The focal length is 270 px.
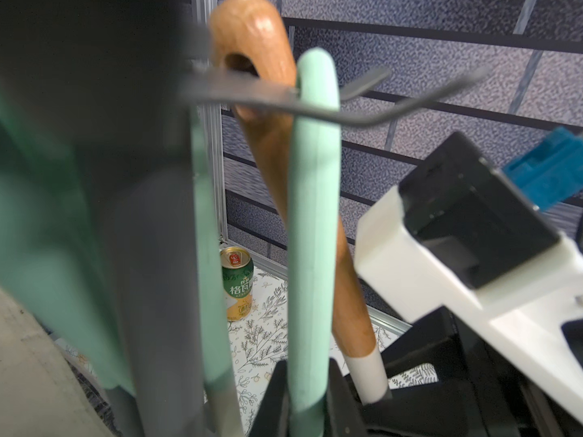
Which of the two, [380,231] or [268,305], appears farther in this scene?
[268,305]

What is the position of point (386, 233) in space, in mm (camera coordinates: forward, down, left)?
(79, 4, -28)

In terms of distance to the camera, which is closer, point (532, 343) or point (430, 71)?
point (532, 343)

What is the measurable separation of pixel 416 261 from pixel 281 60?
62 millimetres

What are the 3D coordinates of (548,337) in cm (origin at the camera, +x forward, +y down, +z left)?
(8.8, 3.8, -8.7)

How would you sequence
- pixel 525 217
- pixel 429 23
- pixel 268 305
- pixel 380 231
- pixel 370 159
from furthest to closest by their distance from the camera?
1. pixel 268 305
2. pixel 370 159
3. pixel 429 23
4. pixel 380 231
5. pixel 525 217

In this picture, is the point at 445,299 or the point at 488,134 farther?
the point at 488,134

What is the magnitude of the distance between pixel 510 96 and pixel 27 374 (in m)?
0.564

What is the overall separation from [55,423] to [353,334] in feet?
0.825

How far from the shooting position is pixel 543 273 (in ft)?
0.217

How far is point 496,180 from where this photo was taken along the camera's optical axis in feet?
0.203

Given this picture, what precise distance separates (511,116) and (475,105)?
0.047 metres

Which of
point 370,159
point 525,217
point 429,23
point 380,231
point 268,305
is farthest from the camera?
point 268,305

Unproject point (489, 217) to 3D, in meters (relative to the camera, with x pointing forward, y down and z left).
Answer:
(0.066, 0.000, -0.049)

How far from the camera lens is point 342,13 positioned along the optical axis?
41.8 cm

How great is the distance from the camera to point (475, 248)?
0.071m

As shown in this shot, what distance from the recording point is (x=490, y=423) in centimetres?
9.1

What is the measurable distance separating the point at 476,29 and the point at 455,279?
1.367ft

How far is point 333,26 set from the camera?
431 millimetres

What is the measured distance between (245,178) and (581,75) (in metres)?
0.576

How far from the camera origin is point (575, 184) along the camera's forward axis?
6.5cm

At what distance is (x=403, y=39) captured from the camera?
15.36 inches

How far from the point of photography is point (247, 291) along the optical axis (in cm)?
46.6
